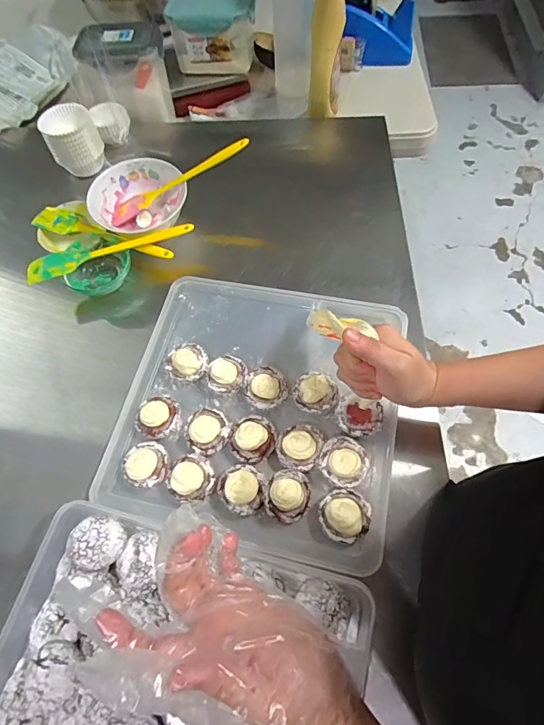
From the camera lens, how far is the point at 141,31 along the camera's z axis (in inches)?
25.75

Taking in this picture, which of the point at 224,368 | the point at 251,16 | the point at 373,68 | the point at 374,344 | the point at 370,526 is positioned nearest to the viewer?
the point at 374,344

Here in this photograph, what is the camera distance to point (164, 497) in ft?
1.44

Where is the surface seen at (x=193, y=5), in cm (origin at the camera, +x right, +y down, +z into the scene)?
(-12.9, -58.7, 69.7)

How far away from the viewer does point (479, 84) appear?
1.90 m

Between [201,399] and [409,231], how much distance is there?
4.303 feet

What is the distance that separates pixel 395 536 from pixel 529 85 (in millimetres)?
2236

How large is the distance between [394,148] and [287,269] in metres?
0.37

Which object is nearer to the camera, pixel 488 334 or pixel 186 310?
pixel 186 310

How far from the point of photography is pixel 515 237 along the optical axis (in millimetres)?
1534

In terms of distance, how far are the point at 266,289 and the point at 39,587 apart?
0.39 meters

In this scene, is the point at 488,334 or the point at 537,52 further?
the point at 537,52

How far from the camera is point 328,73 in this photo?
2.192ft

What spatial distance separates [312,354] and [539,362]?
248mm

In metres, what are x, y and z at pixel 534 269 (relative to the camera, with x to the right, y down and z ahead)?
(0.910, -0.325, 1.475)

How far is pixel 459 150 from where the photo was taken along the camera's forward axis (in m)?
1.75

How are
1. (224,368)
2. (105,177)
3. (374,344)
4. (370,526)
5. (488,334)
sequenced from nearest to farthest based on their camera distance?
(374,344) → (370,526) → (224,368) → (105,177) → (488,334)

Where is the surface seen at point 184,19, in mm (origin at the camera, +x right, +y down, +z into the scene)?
(-142, -563, 696)

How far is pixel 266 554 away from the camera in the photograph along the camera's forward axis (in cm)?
40.3

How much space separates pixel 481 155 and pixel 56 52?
158.3 centimetres

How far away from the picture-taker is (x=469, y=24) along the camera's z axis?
2158 millimetres

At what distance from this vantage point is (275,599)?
27.8 cm

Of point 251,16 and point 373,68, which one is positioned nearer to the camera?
point 251,16
